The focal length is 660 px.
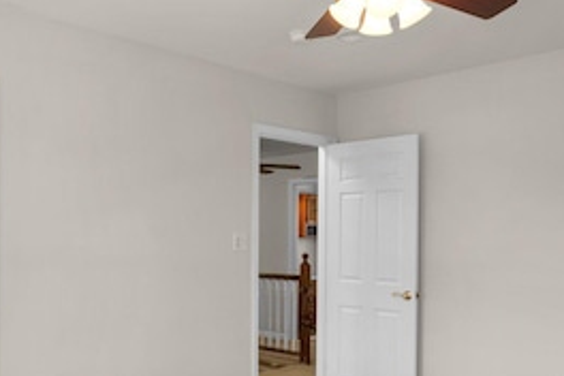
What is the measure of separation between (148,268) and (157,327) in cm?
38

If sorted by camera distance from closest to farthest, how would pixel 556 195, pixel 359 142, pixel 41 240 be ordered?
pixel 41 240, pixel 556 195, pixel 359 142

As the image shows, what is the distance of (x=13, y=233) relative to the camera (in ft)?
11.0

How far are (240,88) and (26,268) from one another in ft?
6.44

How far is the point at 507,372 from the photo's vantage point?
170 inches

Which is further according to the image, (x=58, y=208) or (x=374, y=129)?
(x=374, y=129)

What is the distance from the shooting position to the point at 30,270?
342cm

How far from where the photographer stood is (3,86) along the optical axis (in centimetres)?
338

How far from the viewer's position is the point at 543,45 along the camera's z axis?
165 inches

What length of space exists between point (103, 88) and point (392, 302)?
2528 millimetres

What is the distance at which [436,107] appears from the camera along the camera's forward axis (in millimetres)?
4834

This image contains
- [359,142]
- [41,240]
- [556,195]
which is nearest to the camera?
[41,240]

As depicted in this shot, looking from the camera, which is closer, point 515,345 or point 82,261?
point 82,261

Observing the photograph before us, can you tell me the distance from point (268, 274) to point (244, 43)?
4.85 metres

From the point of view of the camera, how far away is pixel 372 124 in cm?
518

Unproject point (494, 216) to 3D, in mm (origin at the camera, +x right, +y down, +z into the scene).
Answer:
(1421, 209, 4507)

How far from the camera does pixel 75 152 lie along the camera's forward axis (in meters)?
3.66

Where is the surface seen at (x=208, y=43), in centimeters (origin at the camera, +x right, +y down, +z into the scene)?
(-45, -85, 404)

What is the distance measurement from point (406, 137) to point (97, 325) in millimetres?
2556

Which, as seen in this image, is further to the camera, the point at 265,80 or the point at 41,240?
the point at 265,80

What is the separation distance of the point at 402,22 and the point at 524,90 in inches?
92.3

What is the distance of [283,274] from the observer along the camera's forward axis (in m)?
8.85

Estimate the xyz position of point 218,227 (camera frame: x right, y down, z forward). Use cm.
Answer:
(-43, 28, 443)
